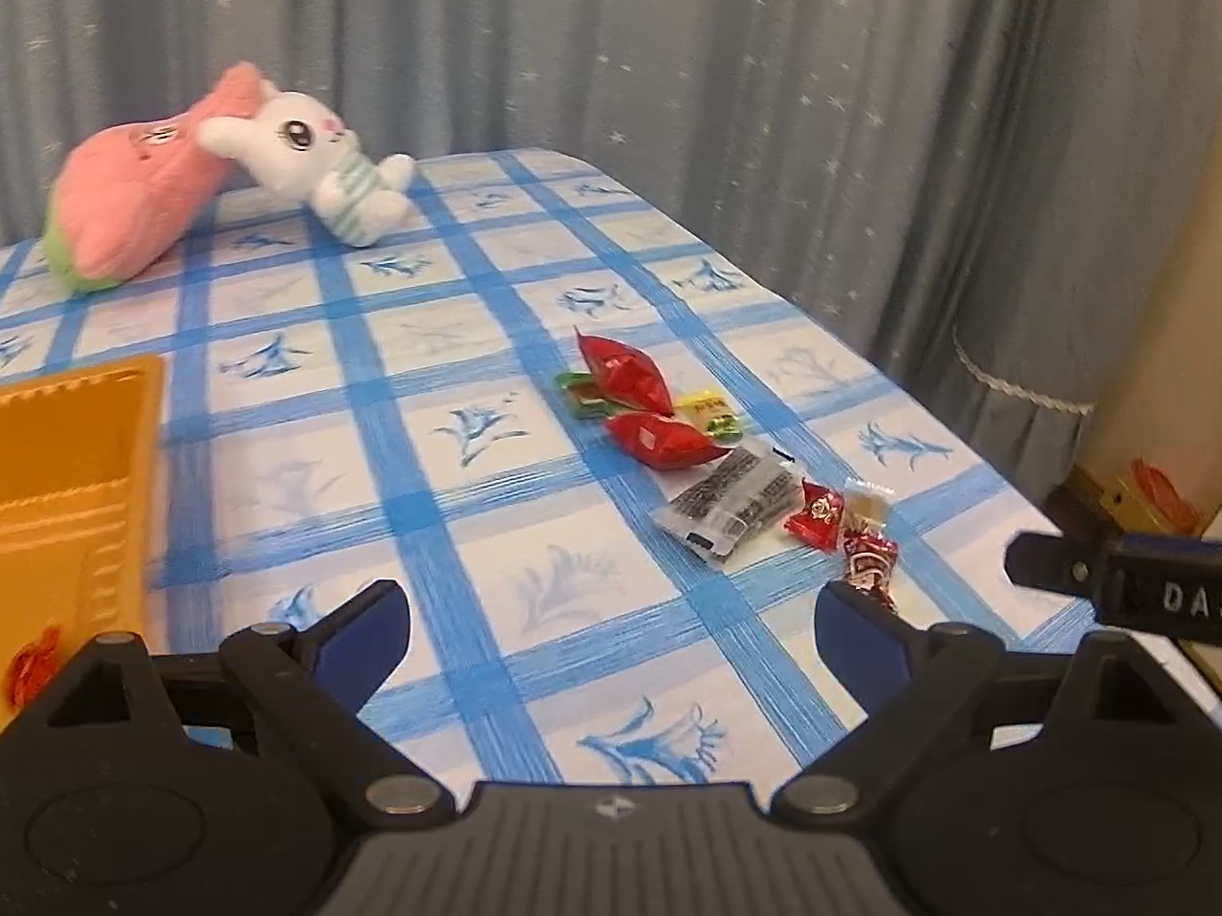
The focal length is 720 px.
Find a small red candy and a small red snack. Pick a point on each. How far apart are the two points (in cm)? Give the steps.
Small red candy: at (815, 526), depth ≈ 35.7 cm
Small red snack: at (666, 444), depth ≈ 37.7 cm
Gap across the image ≈ 8.7 cm
Depth gap = 37.7 − 35.7 = 2.0 cm
Distance = √(gap across the image² + depth gap²) = √(8.7² + 2.0²) = 8.9 cm
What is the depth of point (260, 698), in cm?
7.4
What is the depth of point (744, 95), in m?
1.046
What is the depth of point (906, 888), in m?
0.046
